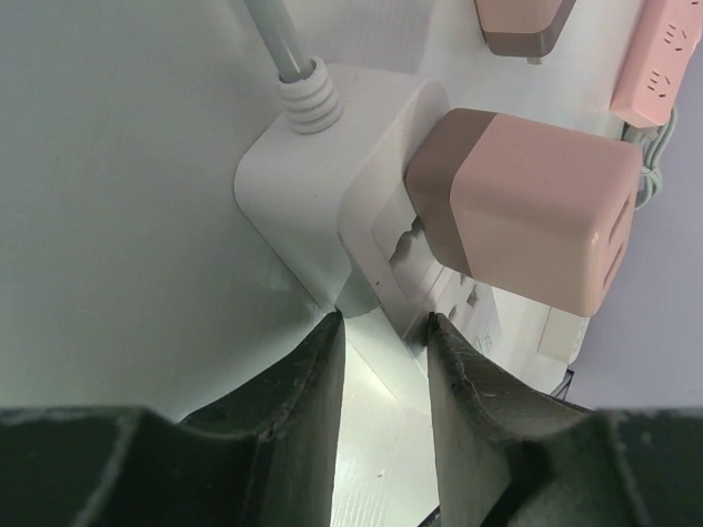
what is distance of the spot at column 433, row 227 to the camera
about 12.0 centimetres
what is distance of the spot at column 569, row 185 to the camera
about 9.6 centimetres
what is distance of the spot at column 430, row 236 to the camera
about 12.6 centimetres
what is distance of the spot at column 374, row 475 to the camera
about 22.5 centimetres
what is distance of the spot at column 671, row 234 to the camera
about 61.9 centimetres
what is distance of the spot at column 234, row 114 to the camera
about 10.7 centimetres
